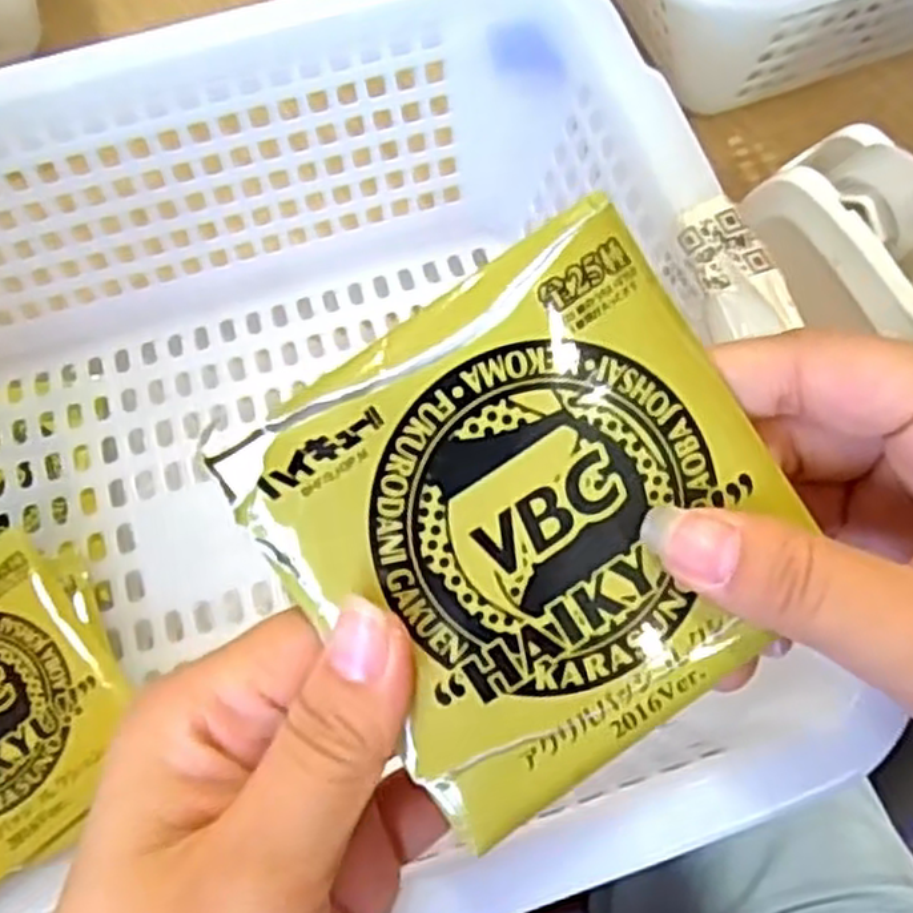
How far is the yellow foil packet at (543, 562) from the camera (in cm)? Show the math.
Edges: (313, 625), (710, 354)
Real span ≈ 8.7 cm
Span in pixels = √((710 - 313)² + (625 - 354)²) = 481 px
Focal length ≈ 950 px
Distance from the camera = focal length × real span / span in pixels = 950 × 8.7 / 481 = 17.2 cm
